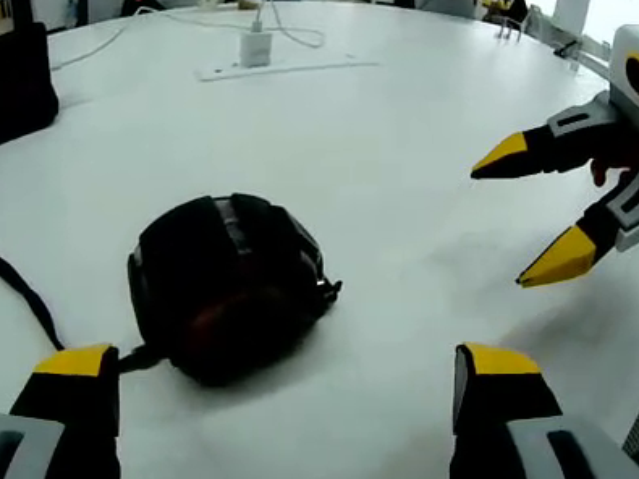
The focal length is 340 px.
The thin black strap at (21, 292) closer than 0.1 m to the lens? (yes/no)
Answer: No.
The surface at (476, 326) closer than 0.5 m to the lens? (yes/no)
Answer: Yes.
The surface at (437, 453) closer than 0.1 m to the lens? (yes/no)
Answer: No.
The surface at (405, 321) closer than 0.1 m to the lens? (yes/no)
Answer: No.
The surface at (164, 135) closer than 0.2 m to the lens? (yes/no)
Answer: No.
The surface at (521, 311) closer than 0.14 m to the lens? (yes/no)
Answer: No.
